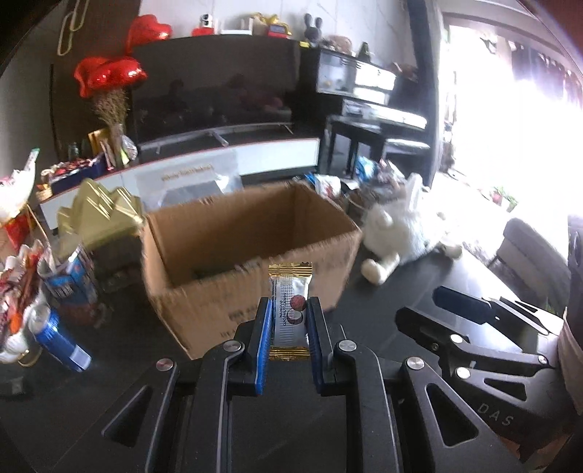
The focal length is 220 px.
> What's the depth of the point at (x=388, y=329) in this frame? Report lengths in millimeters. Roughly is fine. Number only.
311
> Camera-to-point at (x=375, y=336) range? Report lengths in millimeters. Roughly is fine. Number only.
302
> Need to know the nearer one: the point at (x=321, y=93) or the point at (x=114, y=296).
point at (x=114, y=296)
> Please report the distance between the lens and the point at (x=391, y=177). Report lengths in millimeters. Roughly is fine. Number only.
556
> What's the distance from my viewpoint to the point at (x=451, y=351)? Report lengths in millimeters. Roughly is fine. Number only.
83
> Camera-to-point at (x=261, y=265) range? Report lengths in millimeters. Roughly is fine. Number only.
196
